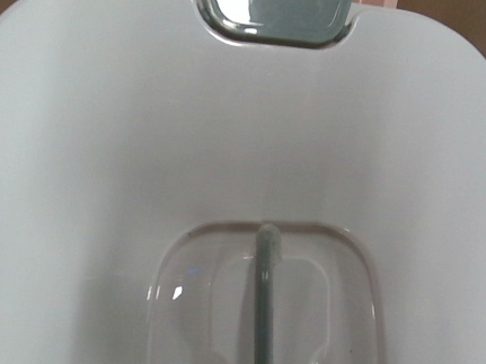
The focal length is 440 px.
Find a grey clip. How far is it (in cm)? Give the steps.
Position in the image: (275, 9)
Edge pixels: (198, 0), (347, 20)
Size in pixels = √((347 − 198)² + (20 − 0)²) = 150 px
True size ≈ 5.9 cm
Depth = focal length × true size / size in pixels = 440 × 5.9 / 150 = 17.3 cm
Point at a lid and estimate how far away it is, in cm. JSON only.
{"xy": [98, 184], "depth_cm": 17.0}
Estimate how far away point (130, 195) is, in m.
0.175
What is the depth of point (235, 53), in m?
0.171
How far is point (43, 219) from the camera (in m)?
0.162
